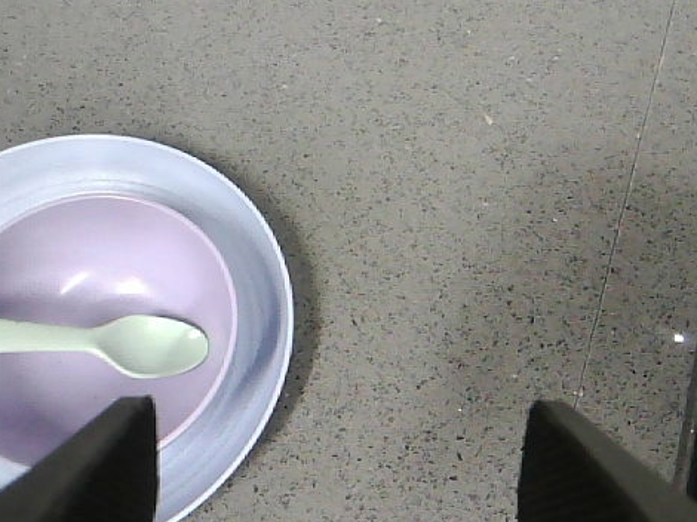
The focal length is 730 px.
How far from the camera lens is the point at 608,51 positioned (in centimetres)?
47.6

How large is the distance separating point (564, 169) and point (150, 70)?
0.854ft

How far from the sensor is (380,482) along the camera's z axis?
1.134 feet

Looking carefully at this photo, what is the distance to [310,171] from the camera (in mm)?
427

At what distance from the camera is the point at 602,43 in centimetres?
47.9

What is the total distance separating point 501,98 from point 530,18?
0.072m

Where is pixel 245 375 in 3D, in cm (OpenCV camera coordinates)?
(-5.1, 5.7, 35.9)

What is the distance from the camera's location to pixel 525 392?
36.8cm

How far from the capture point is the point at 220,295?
0.358 meters

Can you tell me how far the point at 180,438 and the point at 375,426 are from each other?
94 mm

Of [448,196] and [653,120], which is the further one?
[653,120]

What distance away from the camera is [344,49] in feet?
1.545

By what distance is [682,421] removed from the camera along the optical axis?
0.365m

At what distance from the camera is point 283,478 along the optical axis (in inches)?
13.60

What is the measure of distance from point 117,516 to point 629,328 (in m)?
0.341

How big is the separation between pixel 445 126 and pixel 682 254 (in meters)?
0.153

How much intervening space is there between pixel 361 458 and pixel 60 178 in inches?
8.84

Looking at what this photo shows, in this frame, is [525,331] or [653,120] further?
[653,120]

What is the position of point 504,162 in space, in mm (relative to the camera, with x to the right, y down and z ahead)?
(92, -58, 433)

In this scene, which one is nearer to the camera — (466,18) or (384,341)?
(384,341)

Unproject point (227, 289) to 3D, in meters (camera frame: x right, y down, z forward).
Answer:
(-0.058, 0.014, 0.350)

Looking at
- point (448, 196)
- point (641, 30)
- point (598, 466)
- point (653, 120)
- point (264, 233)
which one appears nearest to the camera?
point (598, 466)

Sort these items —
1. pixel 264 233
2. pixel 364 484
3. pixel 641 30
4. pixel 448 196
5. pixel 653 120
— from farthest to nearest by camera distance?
1. pixel 641 30
2. pixel 653 120
3. pixel 448 196
4. pixel 264 233
5. pixel 364 484
